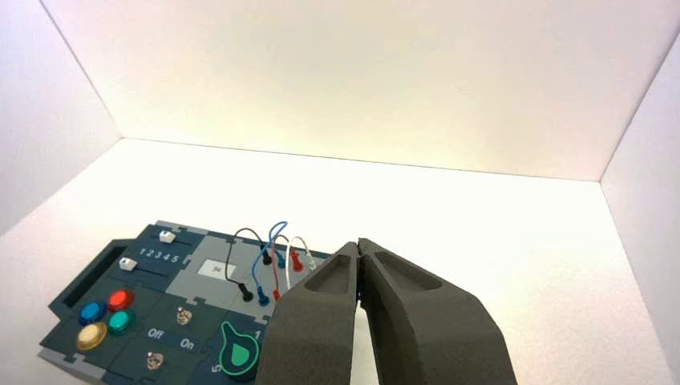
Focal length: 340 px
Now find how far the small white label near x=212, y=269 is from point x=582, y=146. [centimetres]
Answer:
63.6
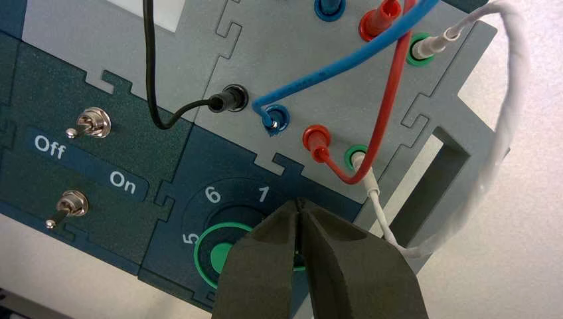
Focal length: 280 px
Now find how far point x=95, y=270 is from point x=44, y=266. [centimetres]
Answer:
5.7
